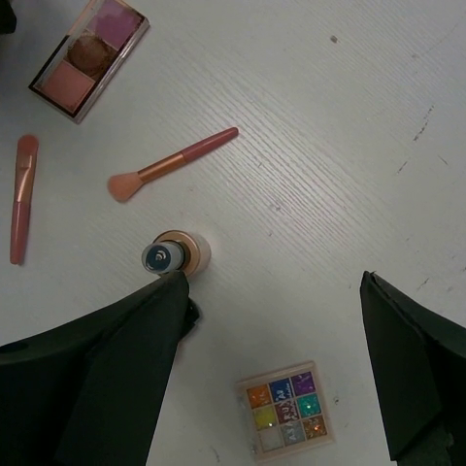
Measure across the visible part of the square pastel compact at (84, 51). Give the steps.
Real size: about 5.3 cm
Opposite edges: (65, 37), (115, 73)
Size in the image = sqrt((115 - 65)^2 + (73 - 37)^2) = 62 px
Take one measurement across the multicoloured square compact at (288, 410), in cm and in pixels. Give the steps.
Real size: about 6.6 cm
Opposite edges: (248, 422), (323, 401)
Size in the image = sqrt((323 - 248)^2 + (422 - 401)^2) = 78 px
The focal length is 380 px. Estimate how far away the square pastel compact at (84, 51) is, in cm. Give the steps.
Depth = focal length * real size / size in the image = 380 * 5.3 / 62 = 32.5 cm
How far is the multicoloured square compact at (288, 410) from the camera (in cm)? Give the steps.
Depth = focal length * real size / size in the image = 380 * 6.6 / 78 = 32.2 cm
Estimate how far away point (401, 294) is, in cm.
12.0
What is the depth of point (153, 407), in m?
0.116
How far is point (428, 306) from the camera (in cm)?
33.4
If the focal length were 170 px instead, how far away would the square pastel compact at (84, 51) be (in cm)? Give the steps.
Depth = focal length * real size / size in the image = 170 * 5.3 / 62 = 14.5 cm
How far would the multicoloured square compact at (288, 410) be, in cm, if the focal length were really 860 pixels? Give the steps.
Depth = focal length * real size / size in the image = 860 * 6.6 / 78 = 72.8 cm
